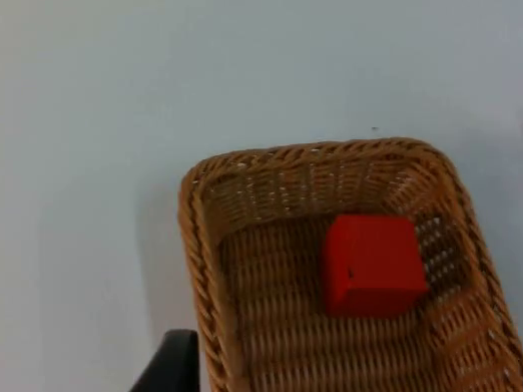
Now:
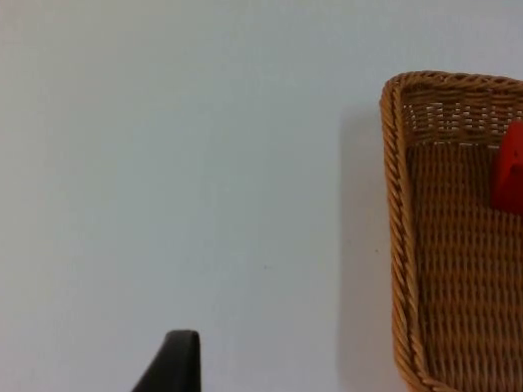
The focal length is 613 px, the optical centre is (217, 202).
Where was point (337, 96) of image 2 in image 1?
[122, 163]
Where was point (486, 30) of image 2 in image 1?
[285, 22]
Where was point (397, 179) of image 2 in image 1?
[217, 353]
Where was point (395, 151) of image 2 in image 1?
[208, 304]
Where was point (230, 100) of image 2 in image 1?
out of view
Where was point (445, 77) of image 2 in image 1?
[253, 159]
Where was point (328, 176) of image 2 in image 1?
[130, 302]
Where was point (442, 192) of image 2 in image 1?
[270, 304]
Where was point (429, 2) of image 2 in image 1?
out of view
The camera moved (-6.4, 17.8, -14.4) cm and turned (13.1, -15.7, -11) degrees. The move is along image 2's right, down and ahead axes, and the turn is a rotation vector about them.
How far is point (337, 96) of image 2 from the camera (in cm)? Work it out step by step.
Same point in image 1: (122, 163)
Lens distortion: small
With the camera's turn undone = (122, 163) rotated by (-13.1, 15.7, 11) degrees = (286, 303)
Parallax in y = 303 - 96 = 207 px
Pixels from centre = 303 - 202 = 101 px
Depth = (focal length × move down - pixels from centre × move ahead) / parallax = (613 × 17.8 - 101 × (-14.4)) / 207 = (10911.4 - (-1454.4)) / 207 = 12365.8 / 207 = 59.7 cm
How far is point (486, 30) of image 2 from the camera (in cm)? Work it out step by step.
Same point in image 1: (285, 22)
Lens distortion: small
With the camera's turn undone = (285, 22) rotated by (-13.1, 15.7, 11) degrees = (480, 192)
Parallax in y = 192 - 30 = 162 px
Pixels from centre = 192 - 202 = -10 px
Depth = (focal length × move down - pixels from centre × move ahead) / parallax = (613 × 17.8 - (-10) × (-14.4)) / 162 = (10911.4 - 144) / 162 = 10767.4 / 162 = 66.5 cm
